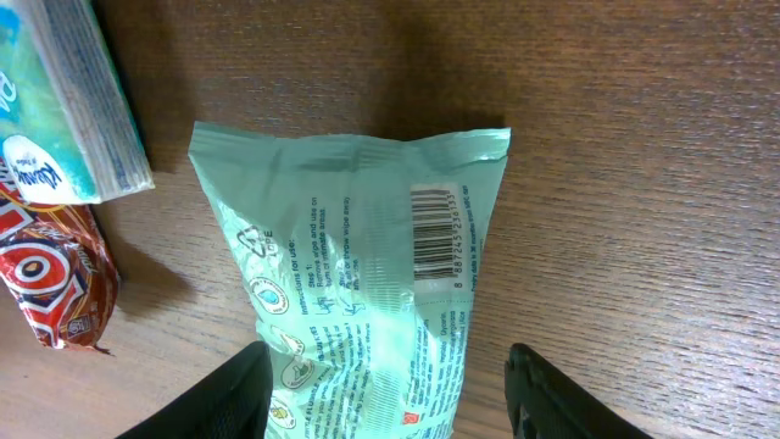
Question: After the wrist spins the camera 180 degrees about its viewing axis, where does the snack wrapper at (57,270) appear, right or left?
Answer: right

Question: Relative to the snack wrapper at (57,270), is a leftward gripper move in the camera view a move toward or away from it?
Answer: toward

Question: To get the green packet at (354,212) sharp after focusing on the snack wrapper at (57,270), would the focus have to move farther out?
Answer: no

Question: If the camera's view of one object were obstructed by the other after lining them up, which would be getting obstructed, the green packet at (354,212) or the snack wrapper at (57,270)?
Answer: the snack wrapper

